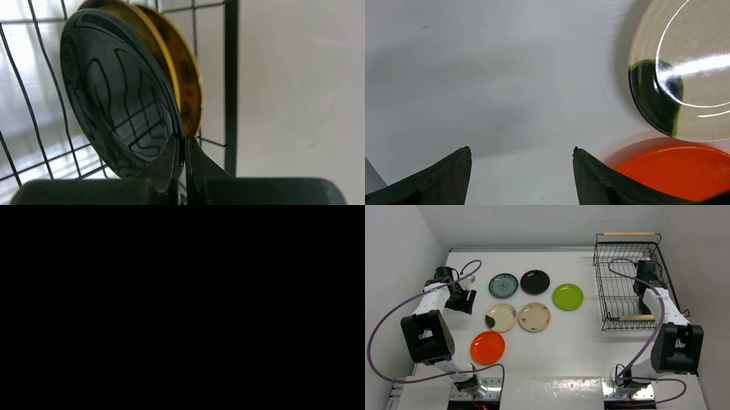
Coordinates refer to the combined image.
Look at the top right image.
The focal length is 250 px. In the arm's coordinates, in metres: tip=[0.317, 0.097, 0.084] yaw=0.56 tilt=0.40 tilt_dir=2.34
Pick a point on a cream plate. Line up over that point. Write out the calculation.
Cream plate: pixel (683, 66)
Going straight down, the gripper lands at: (531, 103)
Offset right in the picture ~ 0.121 m
Offset up in the picture ~ 0.036 m
Picture right, in the arm's axes = (cos(yaw), sin(yaw)) = (cos(0.56), sin(0.56)) = (0.847, 0.531)
Picture up, in the arm's axes = (-sin(yaw), cos(yaw)) = (-0.531, 0.847)
Move = offset right * picture right + offset up * picture up = 0.121 * (0.847, 0.531) + 0.036 * (-0.531, 0.847) = (0.083, 0.095) m
Target = tip + move = (0.317, 0.097) + (0.083, 0.095) = (0.400, 0.192) m
Distance to move = sqrt(0.083**2 + 0.095**2) = 0.126 m
Lined up already (within 0.02 m)? 0.126 >= 0.02, so no
